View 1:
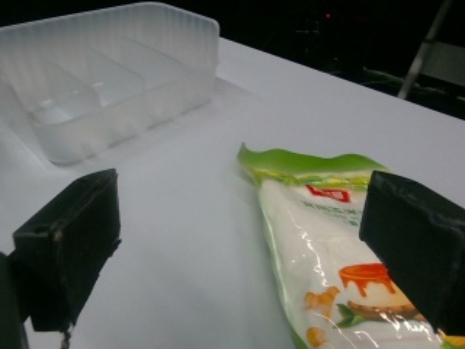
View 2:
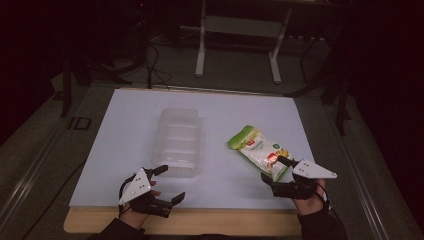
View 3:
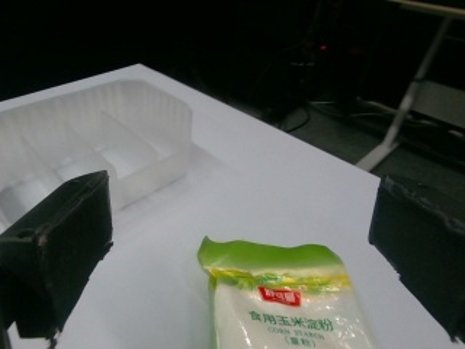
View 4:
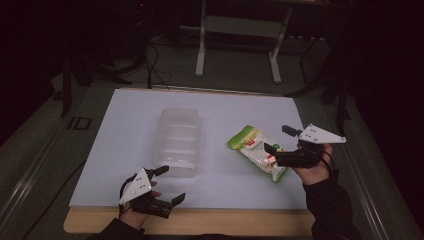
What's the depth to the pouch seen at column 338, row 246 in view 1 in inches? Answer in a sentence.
The estimated depth of the pouch seen at column 338, row 246 in view 1 from the camera is 8.4 inches.
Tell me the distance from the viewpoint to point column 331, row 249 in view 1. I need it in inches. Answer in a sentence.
Along the camera's viewing axis, point column 331, row 249 in view 1 is 8.3 inches out.
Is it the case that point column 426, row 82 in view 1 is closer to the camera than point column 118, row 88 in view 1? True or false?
False
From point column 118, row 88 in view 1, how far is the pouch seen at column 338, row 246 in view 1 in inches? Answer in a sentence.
The distance from point column 118, row 88 in view 1 to the pouch seen at column 338, row 246 in view 1 is 11.2 inches.
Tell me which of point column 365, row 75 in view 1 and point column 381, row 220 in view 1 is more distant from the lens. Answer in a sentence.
As for point column 365, row 75 in view 1 and point column 381, row 220 in view 1, the farther away is point column 365, row 75 in view 1.
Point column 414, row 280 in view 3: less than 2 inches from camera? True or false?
False
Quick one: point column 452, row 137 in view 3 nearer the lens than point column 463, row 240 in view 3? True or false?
False
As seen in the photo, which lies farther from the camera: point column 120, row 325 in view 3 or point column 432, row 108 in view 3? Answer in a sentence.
Comparing how far point column 120, row 325 in view 3 and point column 432, row 108 in view 3 are from the camera, the farther is point column 432, row 108 in view 3.
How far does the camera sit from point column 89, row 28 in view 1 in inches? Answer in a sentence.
Point column 89, row 28 in view 1 has a depth from the camera of 14.7 inches.
